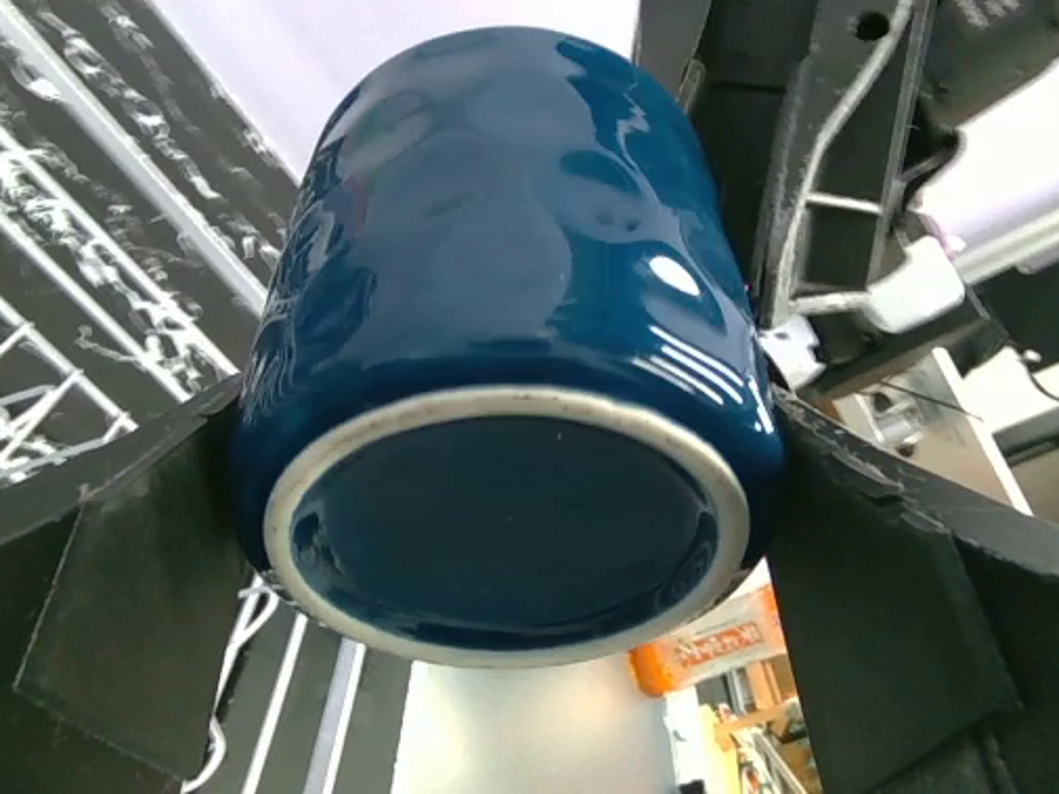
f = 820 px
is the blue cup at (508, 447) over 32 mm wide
yes
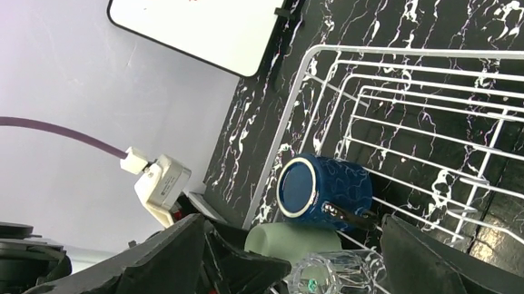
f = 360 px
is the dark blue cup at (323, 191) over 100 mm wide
no
